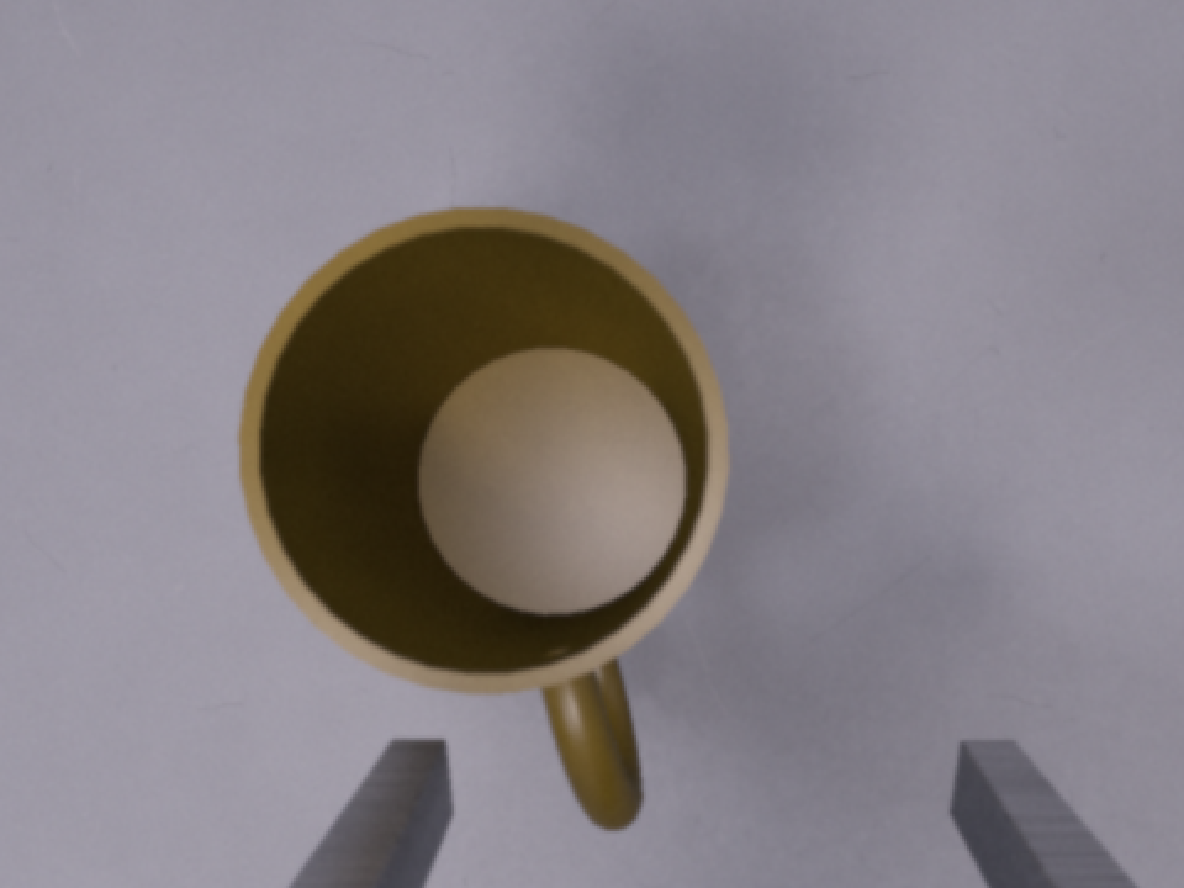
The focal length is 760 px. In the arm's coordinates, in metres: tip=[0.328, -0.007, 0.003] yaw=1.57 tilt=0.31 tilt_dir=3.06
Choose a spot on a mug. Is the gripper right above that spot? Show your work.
Mug: pixel (489, 467)
Where the gripper would land: (684, 687)
Gap right in the image ≈ -0.050 m
Gap up in the image ≈ 0.058 m
Image right, in the arm's axes = (cos(yaw), sin(yaw)) = (cos(1.57), sin(1.57)) = (0.001, 1.000)
Image up, in the arm's axes = (-sin(yaw), cos(yaw)) = (-1.000, 0.001)
Move = gap right * image right + gap up * image up = -0.050 * (0.001, 1.000) + 0.058 * (-1.000, 0.001) = (-0.058, -0.050) m
Target = tip + move = (0.328, -0.007) + (-0.058, -0.050) = (0.270, -0.057) m
Length of the move = sqrt((-0.058)^2 + (-0.050)^2) = 0.077 m
Lined up (within 0.02 m)? 0.077 >= 0.02, so no
